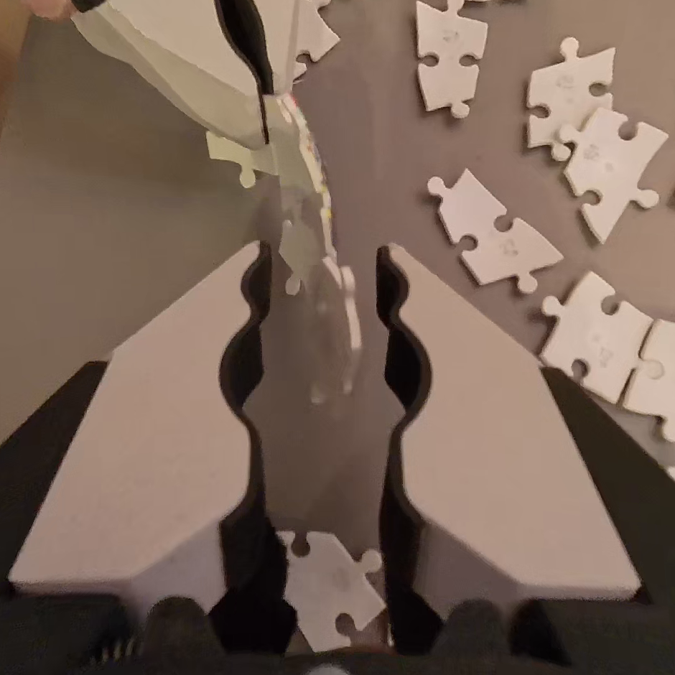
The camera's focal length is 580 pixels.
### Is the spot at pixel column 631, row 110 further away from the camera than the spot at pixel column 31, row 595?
Yes

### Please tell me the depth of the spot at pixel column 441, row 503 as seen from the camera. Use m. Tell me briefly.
Its depth is about 0.074 m.

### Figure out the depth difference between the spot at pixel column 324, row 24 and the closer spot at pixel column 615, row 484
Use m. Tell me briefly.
0.119 m, approximately.

